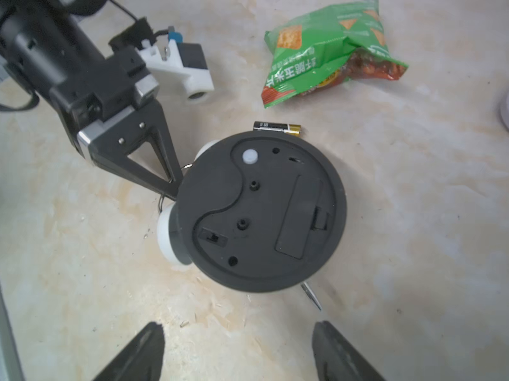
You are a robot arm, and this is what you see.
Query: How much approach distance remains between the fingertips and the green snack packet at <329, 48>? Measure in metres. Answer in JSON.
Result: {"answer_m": 0.154}
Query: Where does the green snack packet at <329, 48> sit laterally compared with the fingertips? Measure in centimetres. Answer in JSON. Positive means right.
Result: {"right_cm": 7.5}
